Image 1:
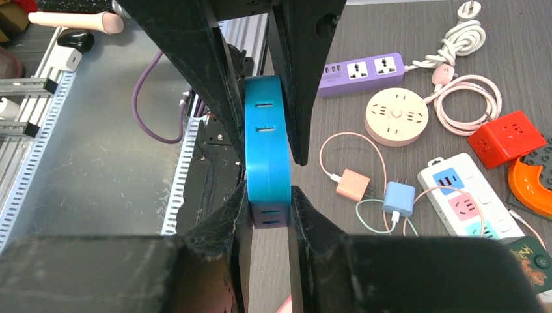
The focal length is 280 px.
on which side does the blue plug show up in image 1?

right

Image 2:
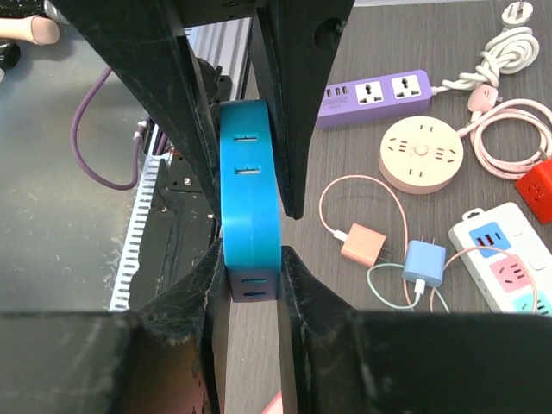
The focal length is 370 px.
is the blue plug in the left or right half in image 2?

right

